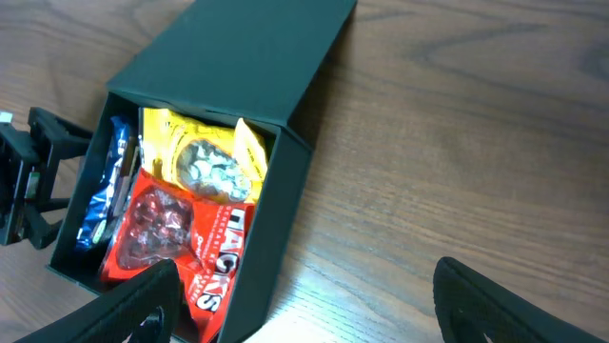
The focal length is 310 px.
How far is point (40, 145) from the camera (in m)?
0.282
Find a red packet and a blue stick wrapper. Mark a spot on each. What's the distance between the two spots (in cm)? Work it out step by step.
Red packet: at (185, 229), depth: about 26.9 cm
Blue stick wrapper: at (98, 217), depth: about 29.8 cm
Difference in the image plane: about 9.6 cm
Depth difference = 29.8 - 26.9 = 2.9 cm
Straight-line distance = sqrt(difference in the image plane^2 + depth difference^2) = sqrt(9.6^2 + 2.9^2) = 10.0 cm
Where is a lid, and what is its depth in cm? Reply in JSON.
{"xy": [231, 62], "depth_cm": 29.6}
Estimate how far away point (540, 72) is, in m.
0.259
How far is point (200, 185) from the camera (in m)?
0.287
